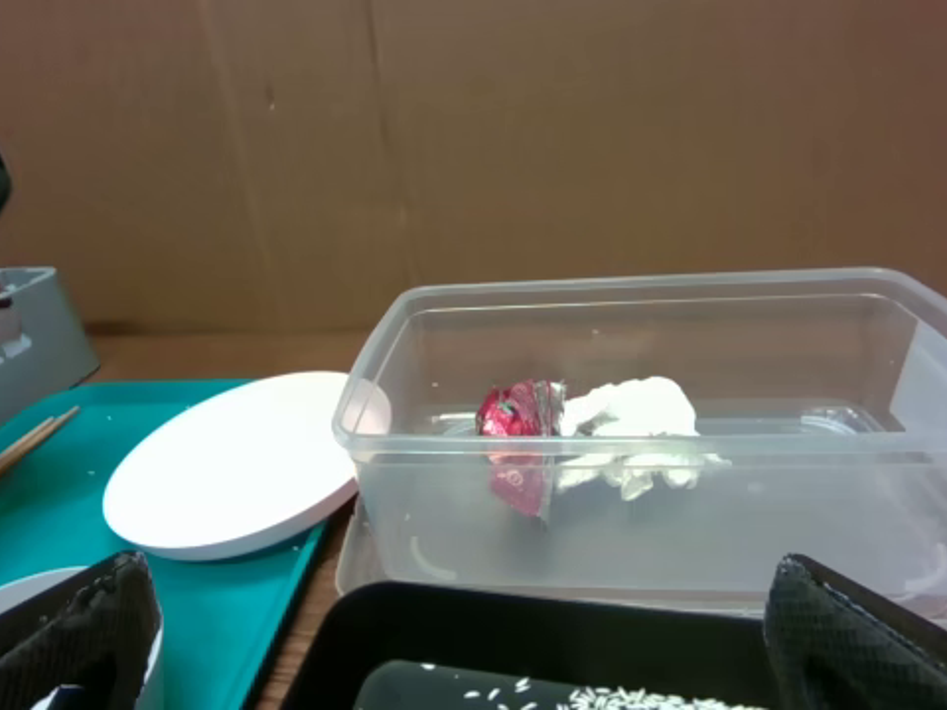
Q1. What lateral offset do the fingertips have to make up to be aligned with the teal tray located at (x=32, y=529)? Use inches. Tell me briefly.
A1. About 10.8 inches left.

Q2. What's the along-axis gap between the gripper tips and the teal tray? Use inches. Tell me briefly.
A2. The teal tray: 9.8 inches.

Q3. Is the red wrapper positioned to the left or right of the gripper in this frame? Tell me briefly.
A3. Confirmed: right.

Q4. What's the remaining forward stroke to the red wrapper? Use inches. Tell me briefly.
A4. About 11.1 inches, forward only.

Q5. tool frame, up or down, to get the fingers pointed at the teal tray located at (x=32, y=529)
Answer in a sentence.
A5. It's down.

